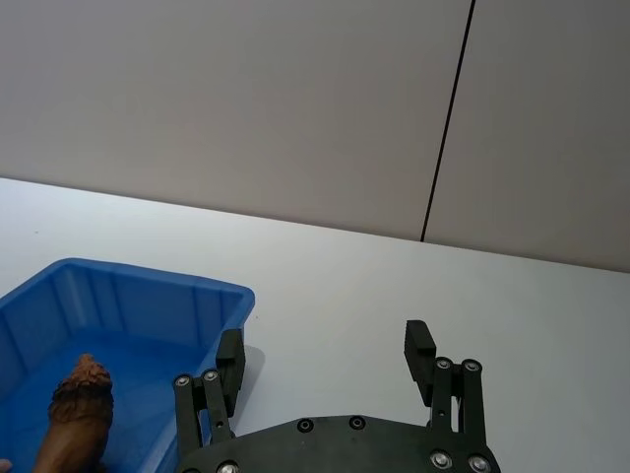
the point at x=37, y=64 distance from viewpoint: 0.554 m
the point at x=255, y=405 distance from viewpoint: 0.303 m
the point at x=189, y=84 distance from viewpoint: 0.525 m
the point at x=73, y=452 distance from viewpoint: 0.214 m
